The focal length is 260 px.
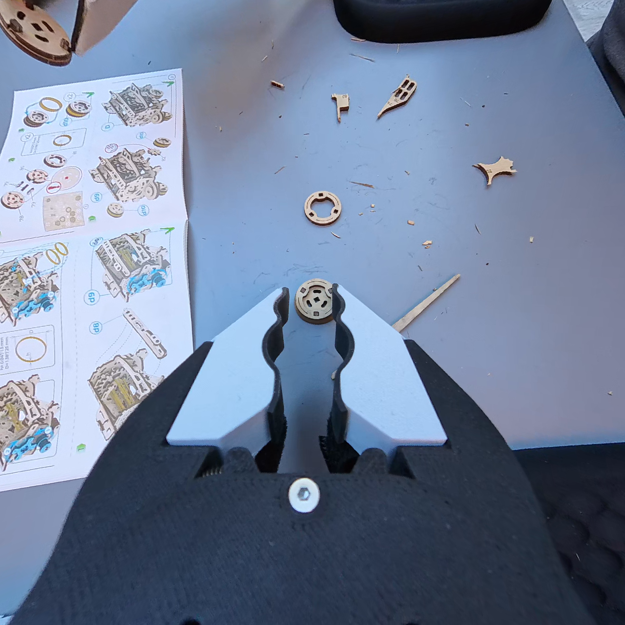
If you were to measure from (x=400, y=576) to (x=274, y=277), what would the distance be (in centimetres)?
15.3

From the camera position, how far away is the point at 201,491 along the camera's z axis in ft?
0.17

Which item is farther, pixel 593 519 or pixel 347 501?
pixel 593 519

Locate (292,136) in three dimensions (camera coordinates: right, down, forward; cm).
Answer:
(-1.6, -13.7, 20.4)

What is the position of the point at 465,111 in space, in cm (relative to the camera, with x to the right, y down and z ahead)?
(12.0, -15.8, 20.6)

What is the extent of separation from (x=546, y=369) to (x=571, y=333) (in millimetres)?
29

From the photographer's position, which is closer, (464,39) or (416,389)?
(416,389)

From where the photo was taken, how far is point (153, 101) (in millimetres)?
217

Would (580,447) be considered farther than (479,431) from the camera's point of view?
Yes

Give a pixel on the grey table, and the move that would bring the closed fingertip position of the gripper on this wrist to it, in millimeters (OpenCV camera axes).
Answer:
(473,338), offset (99, 30, 6)

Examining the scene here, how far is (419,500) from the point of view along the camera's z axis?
49 mm

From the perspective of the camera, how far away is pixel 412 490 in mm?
51

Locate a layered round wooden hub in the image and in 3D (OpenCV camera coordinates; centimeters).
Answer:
(315, 301), at (0.2, -0.7, 16.6)

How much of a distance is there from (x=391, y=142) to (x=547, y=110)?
0.410 ft

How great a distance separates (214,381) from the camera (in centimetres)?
7.9

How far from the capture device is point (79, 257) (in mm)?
174

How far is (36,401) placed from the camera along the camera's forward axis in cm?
15.5

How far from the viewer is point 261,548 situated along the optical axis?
44 millimetres

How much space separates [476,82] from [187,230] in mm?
257
